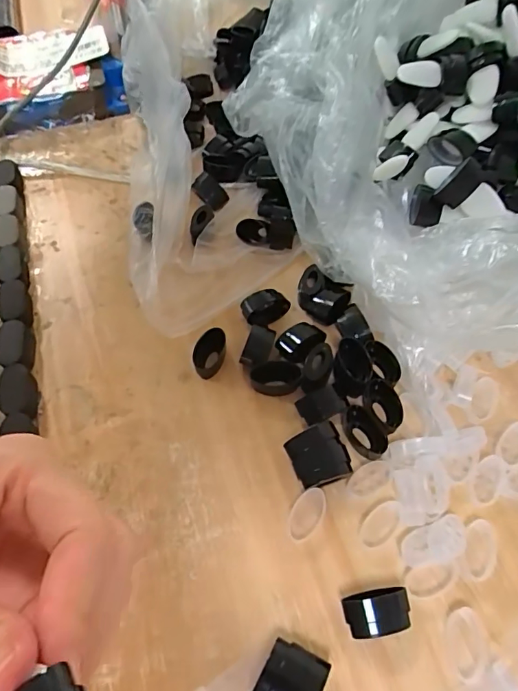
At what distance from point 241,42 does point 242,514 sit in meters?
0.50

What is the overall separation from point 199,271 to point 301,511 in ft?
0.66

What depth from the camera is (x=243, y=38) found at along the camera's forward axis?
0.52 metres

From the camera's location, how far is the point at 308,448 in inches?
11.23

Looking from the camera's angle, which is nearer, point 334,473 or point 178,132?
point 334,473

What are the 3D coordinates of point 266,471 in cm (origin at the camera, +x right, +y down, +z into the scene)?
(0.5, 8.0, 29.7)

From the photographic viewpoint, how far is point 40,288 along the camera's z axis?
14.61 inches

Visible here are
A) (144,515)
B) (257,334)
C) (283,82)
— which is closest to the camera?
(144,515)

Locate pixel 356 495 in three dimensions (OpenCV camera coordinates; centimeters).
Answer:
(5.9, 9.1, 28.5)

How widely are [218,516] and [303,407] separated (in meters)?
0.09

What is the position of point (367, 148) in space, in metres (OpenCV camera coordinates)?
(0.080, -0.145, 0.344)

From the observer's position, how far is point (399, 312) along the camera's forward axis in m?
0.28

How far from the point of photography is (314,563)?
267mm

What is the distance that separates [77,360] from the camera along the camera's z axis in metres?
0.34

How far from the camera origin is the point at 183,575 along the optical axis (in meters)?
0.26

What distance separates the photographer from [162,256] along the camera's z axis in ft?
1.22

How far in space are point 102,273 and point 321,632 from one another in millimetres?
295

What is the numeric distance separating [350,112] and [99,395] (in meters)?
0.26

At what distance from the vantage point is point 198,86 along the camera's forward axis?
19.41 inches

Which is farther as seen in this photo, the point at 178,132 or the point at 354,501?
the point at 178,132

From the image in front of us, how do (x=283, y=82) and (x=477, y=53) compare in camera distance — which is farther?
(x=283, y=82)

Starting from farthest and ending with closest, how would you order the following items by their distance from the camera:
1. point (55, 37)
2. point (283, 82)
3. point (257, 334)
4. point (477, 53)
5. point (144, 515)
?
point (55, 37) > point (283, 82) > point (477, 53) > point (257, 334) > point (144, 515)

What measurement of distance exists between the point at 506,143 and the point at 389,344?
0.19 m
